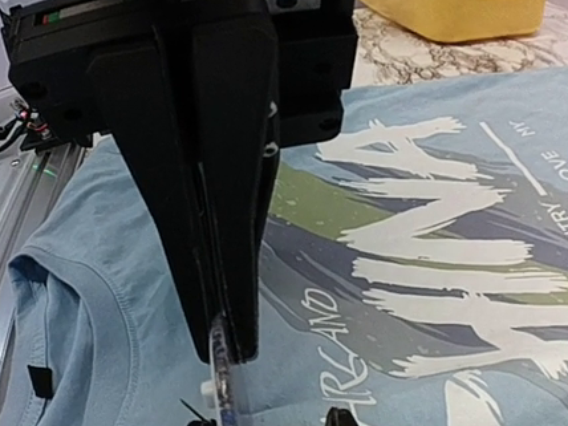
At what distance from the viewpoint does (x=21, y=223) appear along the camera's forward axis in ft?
1.062

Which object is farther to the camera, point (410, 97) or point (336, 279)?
point (410, 97)

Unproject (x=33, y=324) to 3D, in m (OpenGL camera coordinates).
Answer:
(-0.135, -0.061, -0.218)

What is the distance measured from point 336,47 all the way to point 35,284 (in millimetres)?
224

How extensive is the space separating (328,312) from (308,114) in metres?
0.102

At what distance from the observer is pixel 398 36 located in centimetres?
52.5

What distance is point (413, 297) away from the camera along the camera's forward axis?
21.4cm

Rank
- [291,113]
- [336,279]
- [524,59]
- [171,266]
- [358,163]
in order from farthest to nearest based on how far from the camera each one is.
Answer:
[524,59]
[358,163]
[336,279]
[291,113]
[171,266]

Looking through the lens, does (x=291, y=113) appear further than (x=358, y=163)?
No

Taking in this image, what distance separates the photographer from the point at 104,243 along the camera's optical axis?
0.265 m

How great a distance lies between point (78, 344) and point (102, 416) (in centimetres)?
4.1

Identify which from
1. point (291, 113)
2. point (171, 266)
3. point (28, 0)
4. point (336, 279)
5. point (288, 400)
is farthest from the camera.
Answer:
point (28, 0)

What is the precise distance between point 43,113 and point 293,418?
0.457ft

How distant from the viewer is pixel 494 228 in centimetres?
24.4

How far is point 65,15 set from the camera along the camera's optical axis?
107 mm

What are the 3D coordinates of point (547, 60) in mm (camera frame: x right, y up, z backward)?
(295, 167, -433)

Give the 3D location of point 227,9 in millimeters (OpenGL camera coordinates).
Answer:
(-13, 50, -105)

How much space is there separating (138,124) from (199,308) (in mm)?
44

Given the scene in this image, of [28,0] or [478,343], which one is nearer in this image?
[478,343]

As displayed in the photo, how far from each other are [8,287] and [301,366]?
210 mm

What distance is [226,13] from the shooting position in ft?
0.341

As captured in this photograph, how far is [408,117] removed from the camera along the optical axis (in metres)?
0.354

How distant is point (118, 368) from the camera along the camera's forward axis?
194 millimetres
